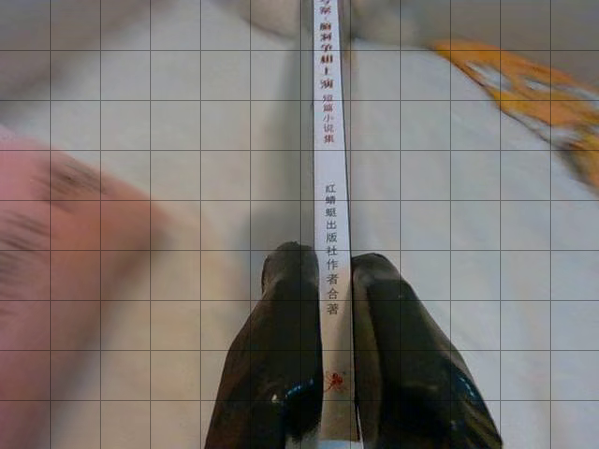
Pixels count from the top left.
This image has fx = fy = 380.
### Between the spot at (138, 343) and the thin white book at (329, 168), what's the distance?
Around 19.7 cm

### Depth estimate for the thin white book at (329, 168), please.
Around 9.9 cm

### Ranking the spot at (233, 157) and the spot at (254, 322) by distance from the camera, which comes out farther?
The spot at (233, 157)

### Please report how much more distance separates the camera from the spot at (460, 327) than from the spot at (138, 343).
Around 5.5 cm

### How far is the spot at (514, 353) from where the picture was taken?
Around 28.3 cm

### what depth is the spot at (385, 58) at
Around 82.4 cm

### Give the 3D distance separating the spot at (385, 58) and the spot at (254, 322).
Around 86.5 cm

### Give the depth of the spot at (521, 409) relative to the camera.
Around 24.9 cm

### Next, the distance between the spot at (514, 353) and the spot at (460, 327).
Around 4.2 cm

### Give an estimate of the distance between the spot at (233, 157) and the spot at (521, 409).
Around 33.9 cm

